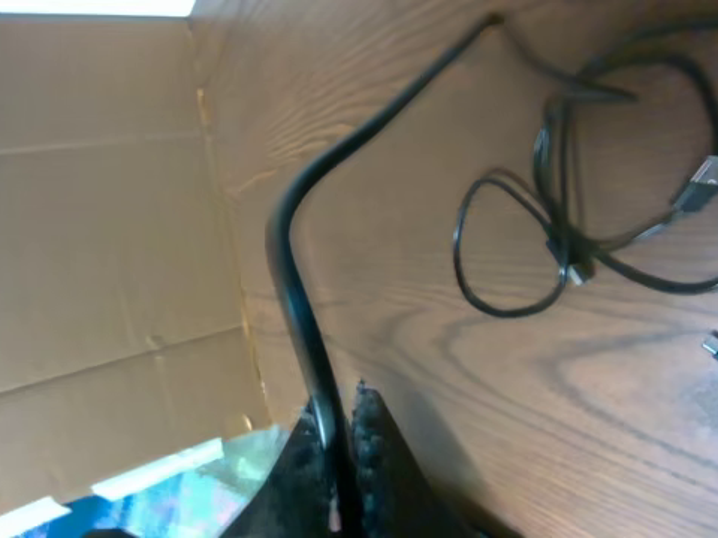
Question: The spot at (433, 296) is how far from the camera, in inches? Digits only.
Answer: 17.1

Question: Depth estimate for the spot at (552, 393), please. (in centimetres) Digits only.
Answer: 34.3

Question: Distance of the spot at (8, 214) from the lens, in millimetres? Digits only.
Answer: 753

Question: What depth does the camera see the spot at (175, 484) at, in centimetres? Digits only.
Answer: 88.2

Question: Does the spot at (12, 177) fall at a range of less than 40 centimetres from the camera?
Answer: No.

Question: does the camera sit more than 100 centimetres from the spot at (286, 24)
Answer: No.

